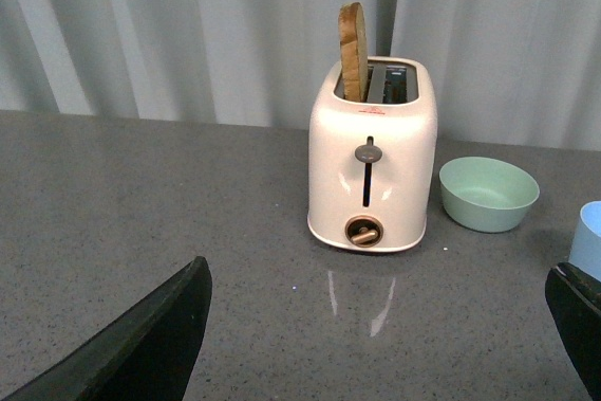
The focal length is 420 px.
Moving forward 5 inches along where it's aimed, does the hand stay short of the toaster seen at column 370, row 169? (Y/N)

Y.

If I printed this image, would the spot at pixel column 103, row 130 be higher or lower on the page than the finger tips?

Higher.

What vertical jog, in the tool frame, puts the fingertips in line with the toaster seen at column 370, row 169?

4.4 inches down.

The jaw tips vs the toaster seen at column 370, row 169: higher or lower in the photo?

Lower.

